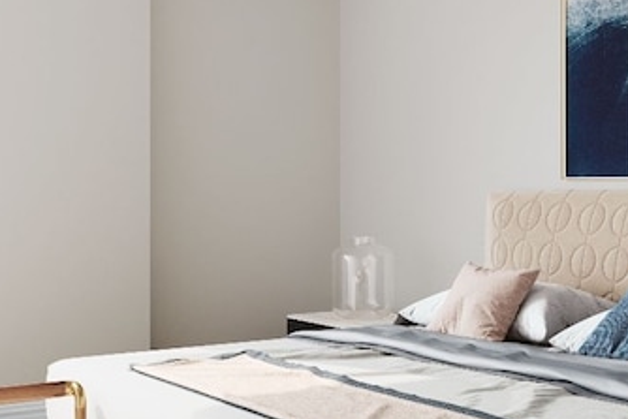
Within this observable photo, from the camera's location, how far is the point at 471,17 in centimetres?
509

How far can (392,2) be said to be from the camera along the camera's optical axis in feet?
18.3

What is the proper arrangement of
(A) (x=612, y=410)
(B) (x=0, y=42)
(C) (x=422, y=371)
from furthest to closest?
(B) (x=0, y=42) → (C) (x=422, y=371) → (A) (x=612, y=410)

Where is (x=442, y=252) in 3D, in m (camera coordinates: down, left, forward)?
(0.20, -0.61, 5.28)

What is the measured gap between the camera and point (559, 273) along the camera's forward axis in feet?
14.5

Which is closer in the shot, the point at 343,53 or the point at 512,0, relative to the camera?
the point at 512,0

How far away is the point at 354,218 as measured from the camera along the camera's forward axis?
5.90 metres

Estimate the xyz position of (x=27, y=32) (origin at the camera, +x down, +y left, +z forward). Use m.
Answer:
(-0.78, 1.27, 4.87)

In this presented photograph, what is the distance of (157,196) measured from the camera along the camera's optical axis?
544 centimetres

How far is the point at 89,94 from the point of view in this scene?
5030 mm

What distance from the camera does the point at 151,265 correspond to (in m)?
5.45

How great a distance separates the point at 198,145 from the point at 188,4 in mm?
702

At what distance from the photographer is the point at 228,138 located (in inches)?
222

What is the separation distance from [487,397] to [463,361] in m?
0.50

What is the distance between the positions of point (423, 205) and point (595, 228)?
1215 millimetres

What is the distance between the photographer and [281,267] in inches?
229

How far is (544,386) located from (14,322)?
2.63m

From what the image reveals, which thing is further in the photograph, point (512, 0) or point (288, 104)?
point (288, 104)

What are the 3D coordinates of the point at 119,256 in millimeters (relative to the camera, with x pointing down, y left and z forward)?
(217, 901, 5125)

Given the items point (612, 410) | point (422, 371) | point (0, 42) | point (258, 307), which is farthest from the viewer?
point (258, 307)

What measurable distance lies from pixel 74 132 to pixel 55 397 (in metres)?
1.88

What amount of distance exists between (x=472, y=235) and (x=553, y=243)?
2.20 feet

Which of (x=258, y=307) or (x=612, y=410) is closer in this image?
(x=612, y=410)
